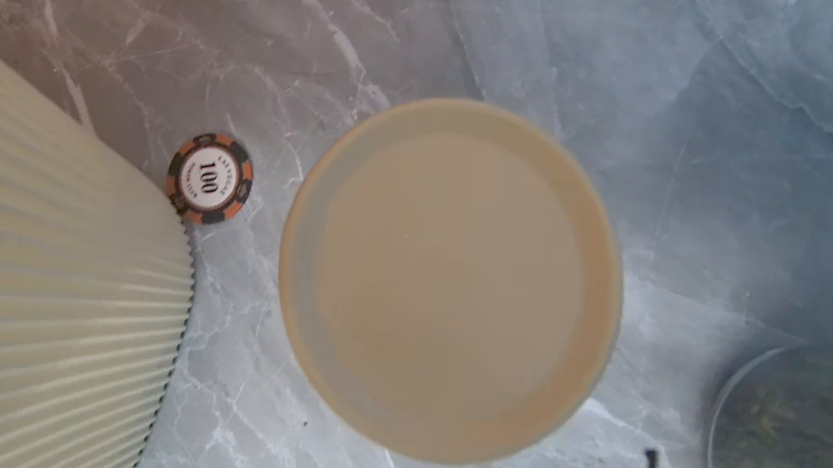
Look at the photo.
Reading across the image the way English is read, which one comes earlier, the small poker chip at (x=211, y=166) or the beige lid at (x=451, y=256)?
The small poker chip.
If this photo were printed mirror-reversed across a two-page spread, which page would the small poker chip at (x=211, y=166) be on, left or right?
Right.
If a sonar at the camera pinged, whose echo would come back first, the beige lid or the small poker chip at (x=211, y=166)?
The beige lid.
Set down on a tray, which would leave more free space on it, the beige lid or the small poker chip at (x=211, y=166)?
The small poker chip.
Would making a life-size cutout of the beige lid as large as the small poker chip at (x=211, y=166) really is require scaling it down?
Yes.
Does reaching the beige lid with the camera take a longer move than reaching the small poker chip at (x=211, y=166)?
No.
